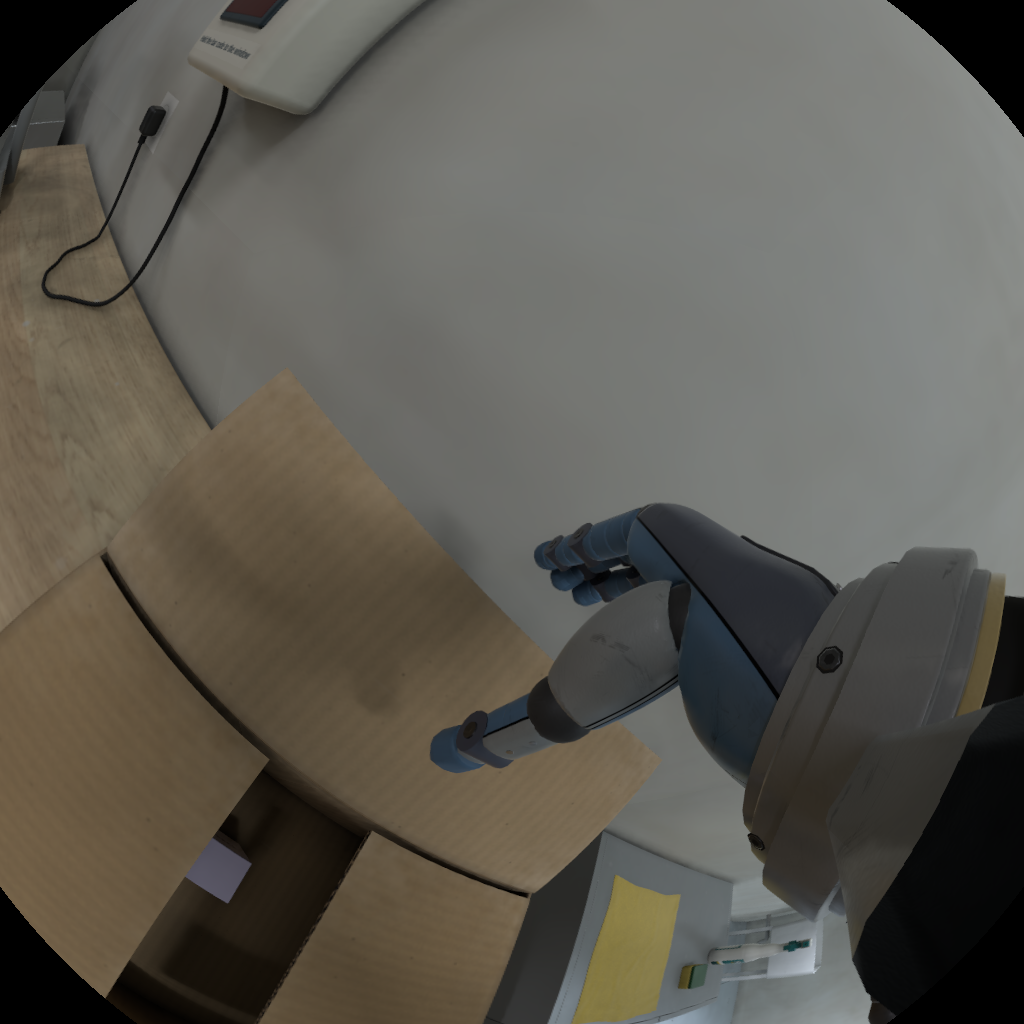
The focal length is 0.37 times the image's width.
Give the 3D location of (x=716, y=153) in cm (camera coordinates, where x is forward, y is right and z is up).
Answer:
(11.3, 10.5, 18.4)

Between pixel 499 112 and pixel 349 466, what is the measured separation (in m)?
0.214

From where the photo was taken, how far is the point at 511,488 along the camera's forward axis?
23.9 cm

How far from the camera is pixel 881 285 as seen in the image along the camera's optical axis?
112mm

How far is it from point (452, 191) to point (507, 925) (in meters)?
0.430

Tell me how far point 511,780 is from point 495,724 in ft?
0.336

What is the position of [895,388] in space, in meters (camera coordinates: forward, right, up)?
(0.133, 0.223, 0.072)

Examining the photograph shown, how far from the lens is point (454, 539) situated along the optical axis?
0.271m

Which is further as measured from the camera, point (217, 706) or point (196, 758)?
point (217, 706)

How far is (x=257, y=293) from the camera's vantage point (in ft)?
0.729

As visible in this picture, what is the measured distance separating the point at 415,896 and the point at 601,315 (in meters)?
0.316

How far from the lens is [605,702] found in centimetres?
7.4

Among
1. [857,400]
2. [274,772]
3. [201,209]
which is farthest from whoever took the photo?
[201,209]

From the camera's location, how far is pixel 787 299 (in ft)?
0.460

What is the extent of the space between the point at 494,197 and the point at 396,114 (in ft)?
0.337

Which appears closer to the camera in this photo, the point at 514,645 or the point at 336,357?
the point at 514,645

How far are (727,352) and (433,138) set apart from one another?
0.690 ft

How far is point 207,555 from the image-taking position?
123mm

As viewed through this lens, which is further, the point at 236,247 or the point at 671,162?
the point at 236,247

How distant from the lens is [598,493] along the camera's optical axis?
0.224 m

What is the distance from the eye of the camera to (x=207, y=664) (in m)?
0.117

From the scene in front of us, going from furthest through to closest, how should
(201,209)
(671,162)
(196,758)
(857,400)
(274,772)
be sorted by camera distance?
(201,209) → (274,772) → (857,400) → (671,162) → (196,758)

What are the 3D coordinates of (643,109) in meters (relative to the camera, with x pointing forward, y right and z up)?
(0.111, 0.069, 0.211)
